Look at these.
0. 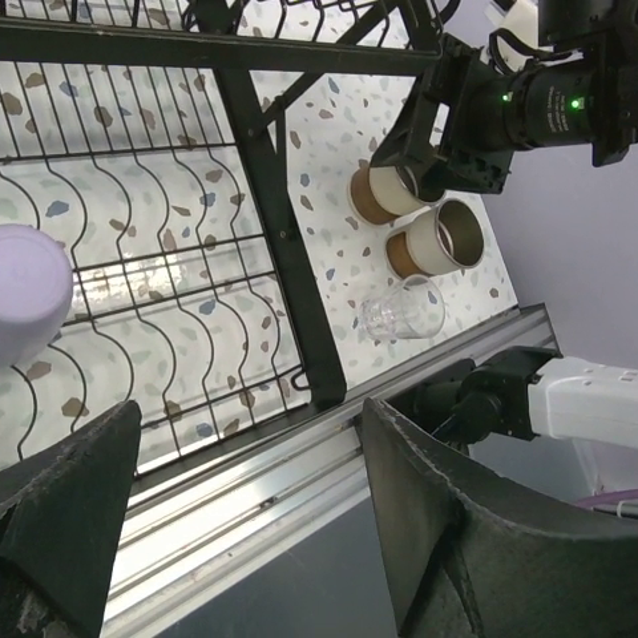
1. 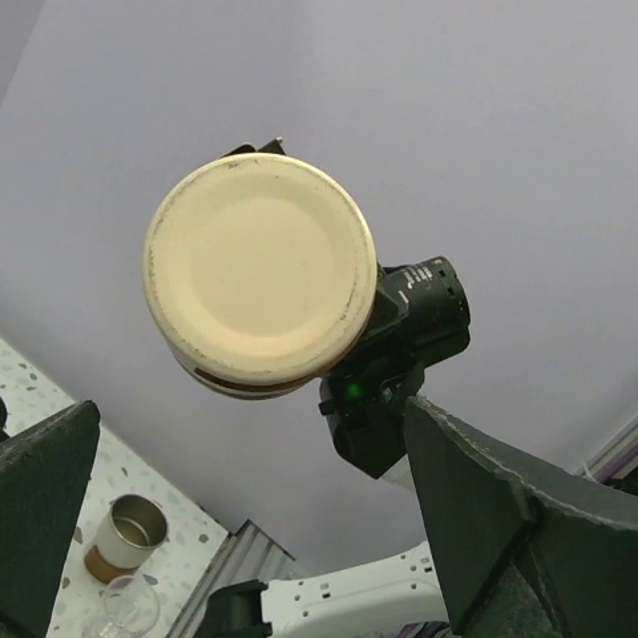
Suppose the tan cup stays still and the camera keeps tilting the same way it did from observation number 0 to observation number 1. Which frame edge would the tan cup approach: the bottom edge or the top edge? the bottom edge
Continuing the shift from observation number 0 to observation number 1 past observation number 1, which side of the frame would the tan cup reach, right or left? left
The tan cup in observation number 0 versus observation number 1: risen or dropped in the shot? risen
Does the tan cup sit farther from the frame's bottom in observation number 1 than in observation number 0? no
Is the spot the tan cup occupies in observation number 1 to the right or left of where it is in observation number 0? left
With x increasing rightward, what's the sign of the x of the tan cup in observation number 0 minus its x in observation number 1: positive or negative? positive
